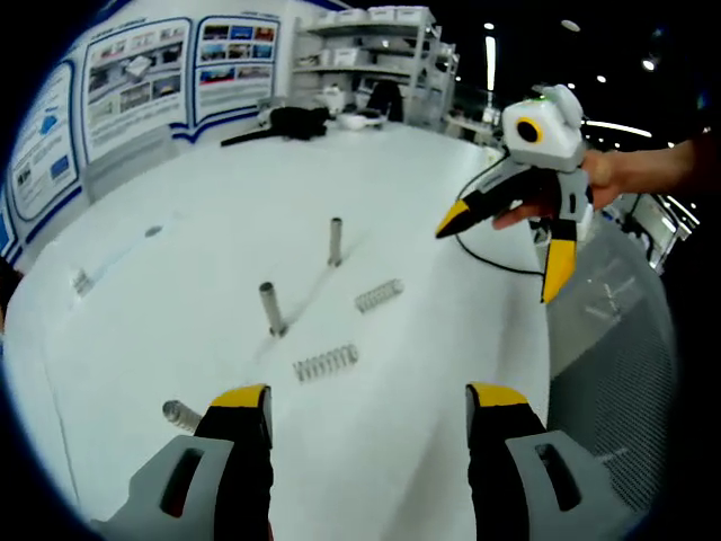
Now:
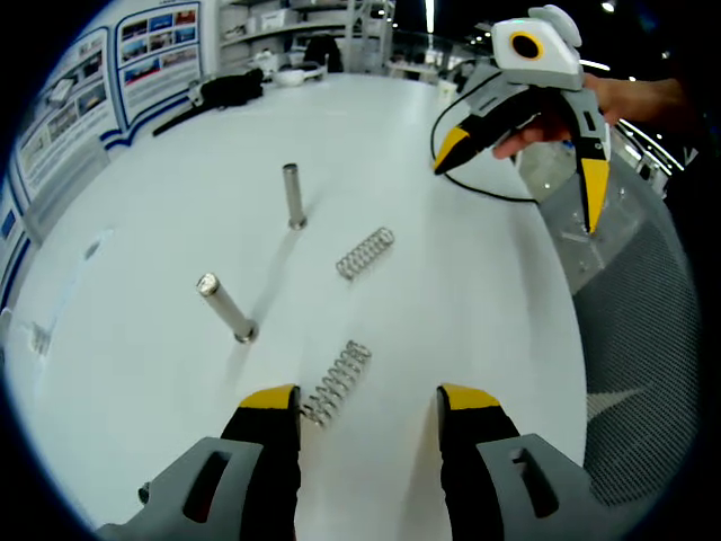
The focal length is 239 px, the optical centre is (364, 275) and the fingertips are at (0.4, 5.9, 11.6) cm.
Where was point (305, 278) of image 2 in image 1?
[331, 304]
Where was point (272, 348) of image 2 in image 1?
[293, 348]
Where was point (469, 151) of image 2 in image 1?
[467, 223]
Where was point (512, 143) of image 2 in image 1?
[508, 218]
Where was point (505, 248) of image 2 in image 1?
[493, 312]
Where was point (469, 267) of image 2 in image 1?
[456, 321]
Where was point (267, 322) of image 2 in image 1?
[294, 328]
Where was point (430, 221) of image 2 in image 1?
[436, 280]
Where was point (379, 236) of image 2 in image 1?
[392, 284]
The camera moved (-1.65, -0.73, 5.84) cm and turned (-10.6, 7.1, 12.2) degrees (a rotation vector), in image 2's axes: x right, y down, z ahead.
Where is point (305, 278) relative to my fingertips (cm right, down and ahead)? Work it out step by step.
Same point in image 1: (331, 304)
Lens distortion: small
With the camera's turn undone = (331, 304) rotated by (10.6, -7.1, -12.2) degrees = (303, 270)
Parallax in y = 270 - 278 = -8 px, too small to triangulate
Depth ≈ 16.8 cm
Right of the camera = (x - centre x) * depth / focal length = (305 - 364) * 16.8 / 239 = -4.1 cm
Down from the camera = (y - centre y) * depth / focal length = (278 - 275) * 16.8 / 239 = 0.2 cm
From the fingertips = (right, down, depth) - fingertips = (-4.1, 0.2, 16.8) - (0.4, 5.9, 11.6) = (-4.5, -5.7, 5.2) cm
Would closing now pinch that exact spot? no
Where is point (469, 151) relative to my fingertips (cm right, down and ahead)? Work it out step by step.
Same point in image 1: (467, 223)
Lens distortion: too large to triangulate
Depth ≈ 17.0 cm
Right of the camera ≈ 8.9 cm
Down from the camera ≈ -10.6 cm
From the fingertips = (right, down, depth) - fingertips = (8.9, -10.6, 17.0) - (0.4, 5.9, 11.6) = (8.5, -16.5, 5.4) cm
Would closing now pinch that exact spot? no
